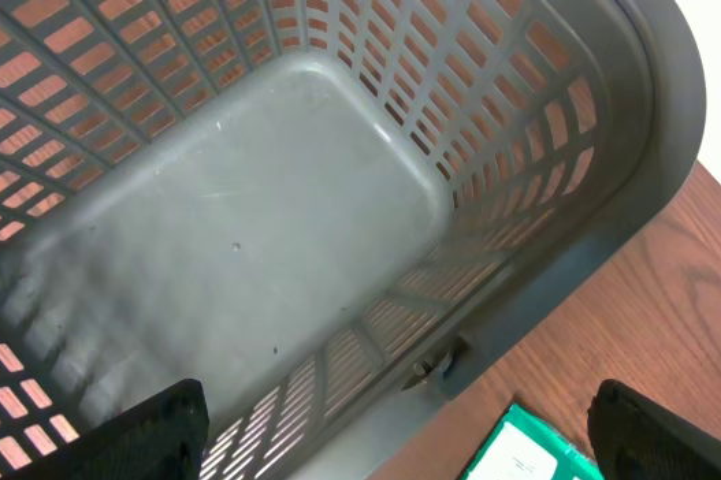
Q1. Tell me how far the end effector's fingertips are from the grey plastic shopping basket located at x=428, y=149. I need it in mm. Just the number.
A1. 348

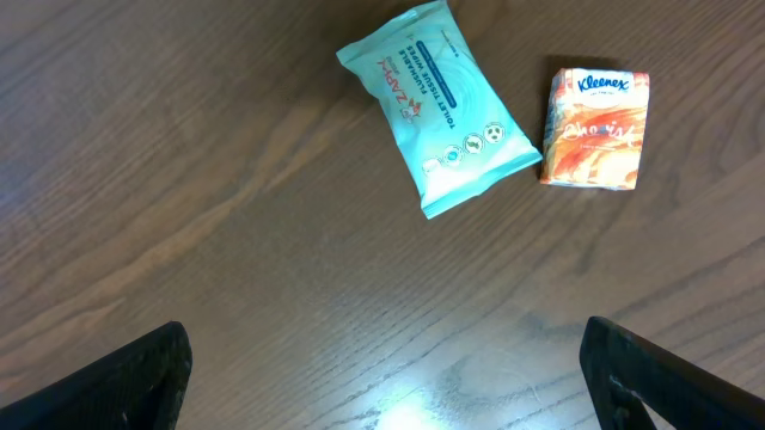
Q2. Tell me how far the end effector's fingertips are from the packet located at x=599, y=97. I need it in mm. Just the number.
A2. 225

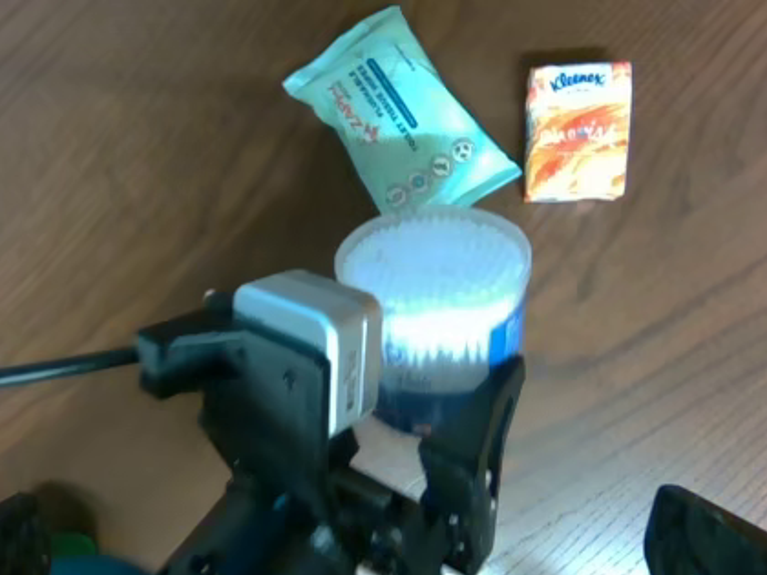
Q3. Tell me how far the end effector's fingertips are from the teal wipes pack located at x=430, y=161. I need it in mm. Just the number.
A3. 290

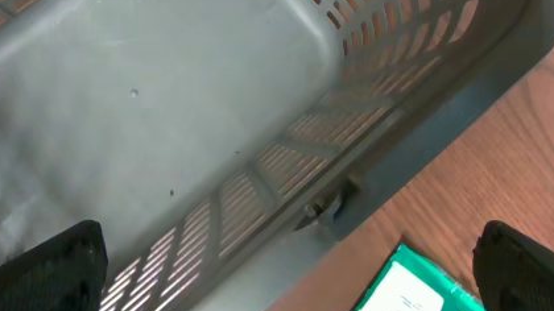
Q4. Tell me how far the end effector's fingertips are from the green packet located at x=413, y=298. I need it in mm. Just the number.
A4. 372

